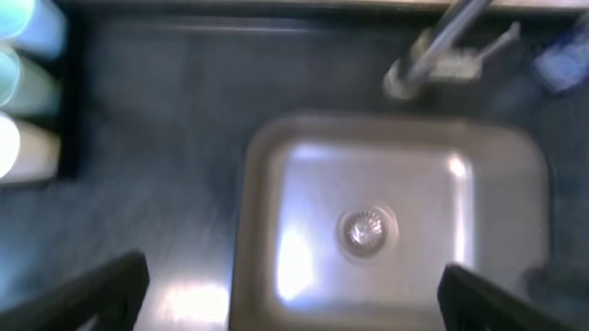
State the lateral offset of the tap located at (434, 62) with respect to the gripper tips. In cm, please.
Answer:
16.0cm to the right
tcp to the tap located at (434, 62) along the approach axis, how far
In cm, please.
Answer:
30.2cm
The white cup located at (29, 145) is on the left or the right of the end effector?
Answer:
left
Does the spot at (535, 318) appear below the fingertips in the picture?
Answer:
yes
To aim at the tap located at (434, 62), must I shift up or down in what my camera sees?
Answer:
up
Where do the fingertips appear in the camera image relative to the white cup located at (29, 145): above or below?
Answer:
below
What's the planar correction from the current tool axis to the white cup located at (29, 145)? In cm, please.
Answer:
32.4cm to the left and 7.1cm down
